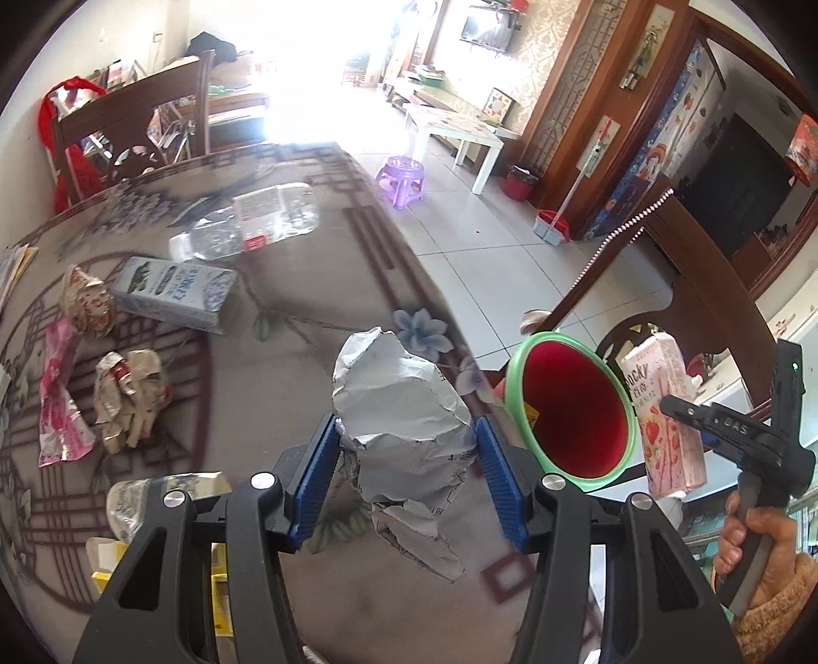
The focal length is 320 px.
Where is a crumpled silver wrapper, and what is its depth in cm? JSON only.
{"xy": [403, 408], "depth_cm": 10.8}
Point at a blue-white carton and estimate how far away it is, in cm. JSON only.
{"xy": [173, 291], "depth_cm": 22.2}
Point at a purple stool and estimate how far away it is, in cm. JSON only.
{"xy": [402, 179], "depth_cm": 159.2}
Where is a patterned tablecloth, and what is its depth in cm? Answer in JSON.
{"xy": [306, 306], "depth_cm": 28.9}
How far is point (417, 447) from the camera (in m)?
0.10
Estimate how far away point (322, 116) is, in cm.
237.5
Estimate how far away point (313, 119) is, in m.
2.31
